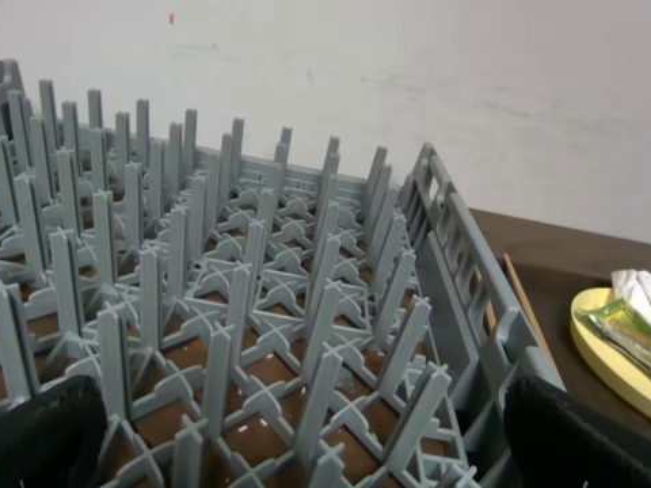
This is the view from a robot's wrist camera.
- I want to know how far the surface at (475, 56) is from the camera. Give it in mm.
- 536 millimeters
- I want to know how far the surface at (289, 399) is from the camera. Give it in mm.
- 282 millimeters
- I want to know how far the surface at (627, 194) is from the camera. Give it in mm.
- 619 millimeters
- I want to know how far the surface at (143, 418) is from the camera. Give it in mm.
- 251 millimeters
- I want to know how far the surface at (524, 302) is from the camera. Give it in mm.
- 427 millimeters
